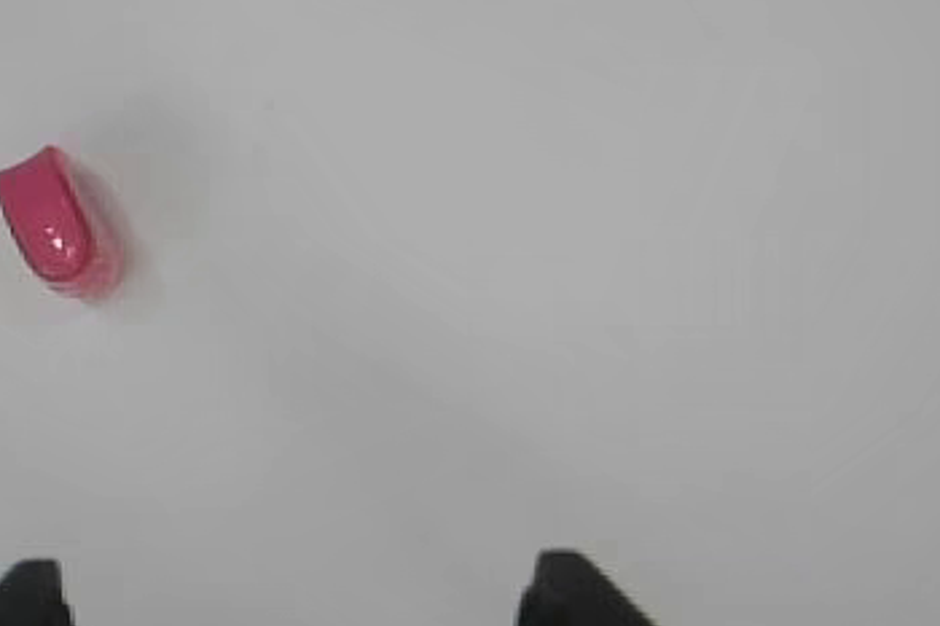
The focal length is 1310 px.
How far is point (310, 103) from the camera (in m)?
0.36
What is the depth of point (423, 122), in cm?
36.2
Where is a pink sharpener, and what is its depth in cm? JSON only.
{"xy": [60, 227], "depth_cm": 32.9}
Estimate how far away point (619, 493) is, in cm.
35.3
